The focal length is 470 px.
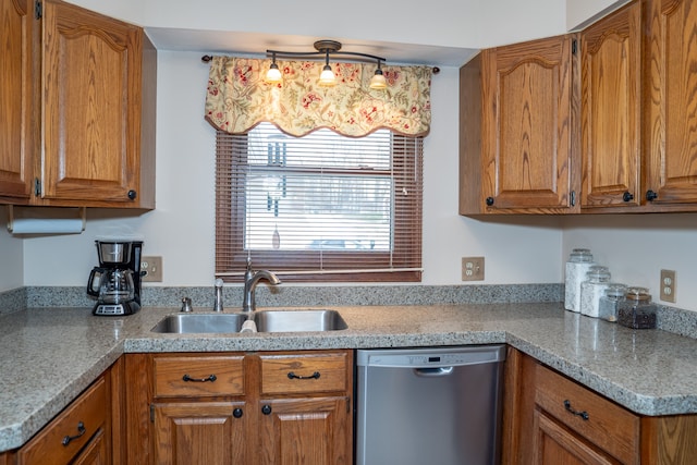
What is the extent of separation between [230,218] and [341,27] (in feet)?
3.17

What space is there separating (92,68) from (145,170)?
16.6 inches

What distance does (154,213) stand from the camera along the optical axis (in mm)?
2102

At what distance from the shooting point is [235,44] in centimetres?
203

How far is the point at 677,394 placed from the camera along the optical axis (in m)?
1.09

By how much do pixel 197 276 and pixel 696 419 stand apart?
184 cm

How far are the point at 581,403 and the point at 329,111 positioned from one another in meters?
1.52

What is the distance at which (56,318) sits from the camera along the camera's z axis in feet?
6.01

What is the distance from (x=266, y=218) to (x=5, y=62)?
1097 mm

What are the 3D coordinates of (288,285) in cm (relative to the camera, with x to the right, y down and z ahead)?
(-28, 25, 215)

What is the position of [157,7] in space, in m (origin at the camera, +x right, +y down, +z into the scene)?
(-0.76, -0.90, 1.86)

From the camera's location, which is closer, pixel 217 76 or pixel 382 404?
pixel 382 404

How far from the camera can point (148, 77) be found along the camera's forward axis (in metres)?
1.96

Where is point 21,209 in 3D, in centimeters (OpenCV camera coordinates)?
(-134, -9, 190)

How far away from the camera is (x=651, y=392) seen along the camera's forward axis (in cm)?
109

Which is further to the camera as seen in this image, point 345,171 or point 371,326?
point 345,171

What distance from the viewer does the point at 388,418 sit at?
5.40ft

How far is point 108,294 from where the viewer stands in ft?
6.22

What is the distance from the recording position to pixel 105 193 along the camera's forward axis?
5.75 ft

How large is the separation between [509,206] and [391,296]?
68 cm

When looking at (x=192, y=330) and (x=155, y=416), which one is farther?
(x=192, y=330)
